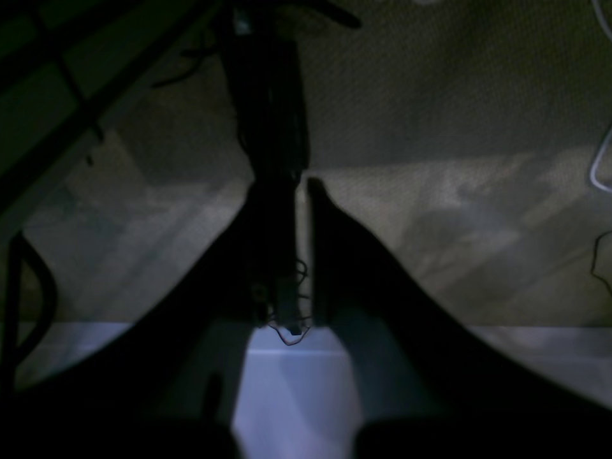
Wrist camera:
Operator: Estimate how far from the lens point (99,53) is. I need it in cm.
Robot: about 18.1 cm
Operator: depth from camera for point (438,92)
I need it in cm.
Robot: about 59.1 cm
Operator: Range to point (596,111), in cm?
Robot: about 59.5 cm
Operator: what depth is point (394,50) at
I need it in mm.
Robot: about 551 mm
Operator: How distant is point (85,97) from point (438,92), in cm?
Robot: about 56.0 cm
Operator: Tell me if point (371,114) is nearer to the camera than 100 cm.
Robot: yes
